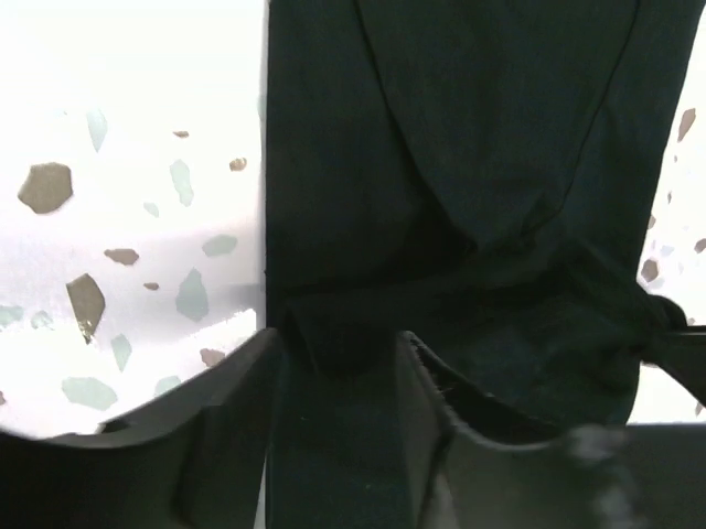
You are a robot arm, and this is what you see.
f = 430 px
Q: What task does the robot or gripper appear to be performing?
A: Handling or folding a cloth.
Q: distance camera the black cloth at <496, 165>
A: 20.6 centimeters
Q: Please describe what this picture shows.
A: A dark, partly folded piece of fabric lies on a white surface with brown and pale green speckles, with dark gripper fingers visible at the bottom of the view.
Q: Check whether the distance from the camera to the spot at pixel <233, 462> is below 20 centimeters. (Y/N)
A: Y
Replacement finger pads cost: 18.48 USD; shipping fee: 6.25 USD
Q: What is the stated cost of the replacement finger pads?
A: 18.48 USD
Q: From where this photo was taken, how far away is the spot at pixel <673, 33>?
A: 22.6 centimeters
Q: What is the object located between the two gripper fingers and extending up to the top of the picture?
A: It is a piece of dark fabric, partly folded and wrinkled.
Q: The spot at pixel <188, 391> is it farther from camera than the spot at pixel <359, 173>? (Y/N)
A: N
